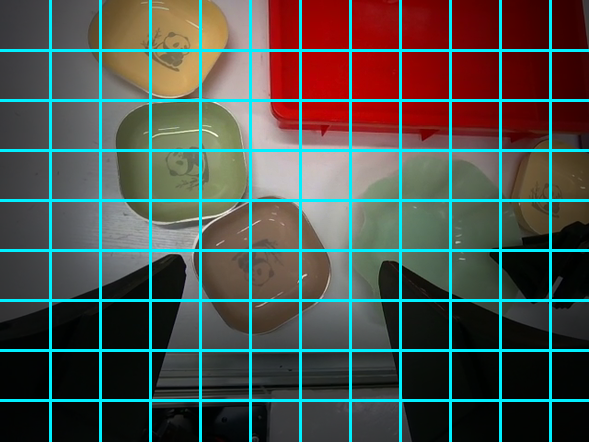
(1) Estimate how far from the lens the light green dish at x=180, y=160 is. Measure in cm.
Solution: About 44.5 centimetres.
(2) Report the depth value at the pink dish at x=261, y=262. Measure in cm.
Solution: About 44.9 centimetres.
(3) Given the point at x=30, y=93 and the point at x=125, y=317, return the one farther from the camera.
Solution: The point at x=30, y=93.
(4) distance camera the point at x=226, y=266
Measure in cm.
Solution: About 44.1 centimetres.
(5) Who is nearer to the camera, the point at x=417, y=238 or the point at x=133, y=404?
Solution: The point at x=133, y=404.
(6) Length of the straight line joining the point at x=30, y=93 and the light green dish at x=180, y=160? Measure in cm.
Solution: About 19.0 centimetres.
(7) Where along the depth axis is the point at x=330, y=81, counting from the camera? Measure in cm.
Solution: About 49.1 centimetres.
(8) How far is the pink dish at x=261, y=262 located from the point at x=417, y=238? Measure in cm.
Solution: About 21.3 centimetres.
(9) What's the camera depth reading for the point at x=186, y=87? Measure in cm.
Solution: About 45.4 centimetres.
